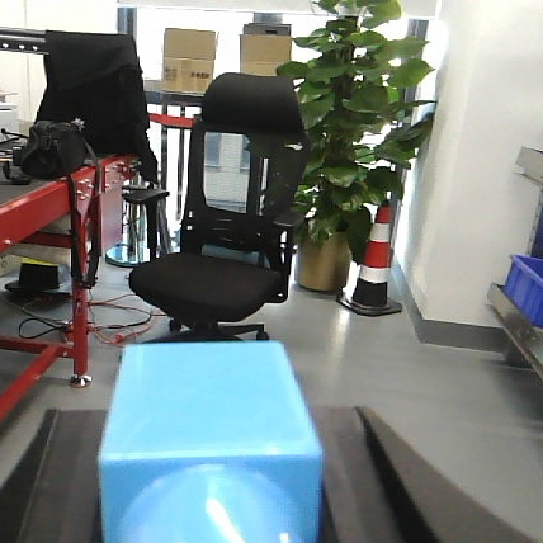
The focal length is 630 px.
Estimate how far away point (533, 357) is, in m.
1.972
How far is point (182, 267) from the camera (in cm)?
227.2
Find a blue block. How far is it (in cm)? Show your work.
Position in the image: (208, 406)
Endpoints: (100, 479), (322, 473)
Size in pixels = sqrt((322 - 100)^2 + (479 - 473)^2) = 222 px
Real size ≈ 2.9 cm
Depth = focal length * real size / size in pixels = 630 * 2.9 / 222 = 8.2 cm
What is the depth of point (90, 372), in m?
2.288
